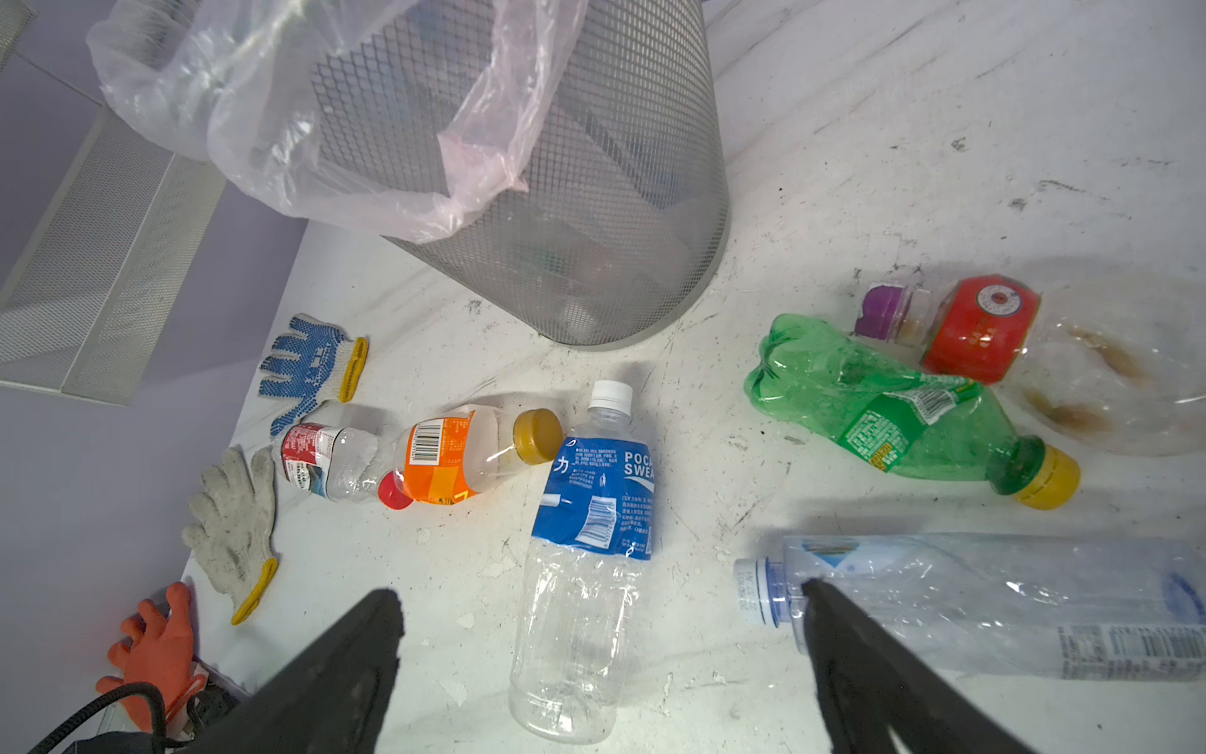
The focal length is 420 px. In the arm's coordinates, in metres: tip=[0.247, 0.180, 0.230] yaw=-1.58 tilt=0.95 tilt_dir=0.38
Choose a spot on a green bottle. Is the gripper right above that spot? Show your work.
Green bottle: pixel (923, 425)
Where the gripper would land: (737, 571)
Offset right in the picture ≈ 0.101 m
Offset up in the picture ≈ 0.066 m
Picture right, in the arm's axes = (cos(yaw), sin(yaw)) = (cos(-1.58), sin(-1.58)) = (-0.009, -1.000)
Picture up, in the arm's axes = (-sin(yaw), cos(yaw)) = (1.000, -0.009)
Move = offset right × picture right + offset up × picture up = 0.101 × (-0.009, -1.000) + 0.066 × (1.000, -0.009) = (0.065, -0.102) m
New position = tip + move = (0.247, 0.180) + (0.065, -0.102) = (0.312, 0.078) m
Distance to move = √(0.065² + (-0.102)²) = 0.121 m
Lined up (within 0.02 m)? 0.121 ≥ 0.02, so no
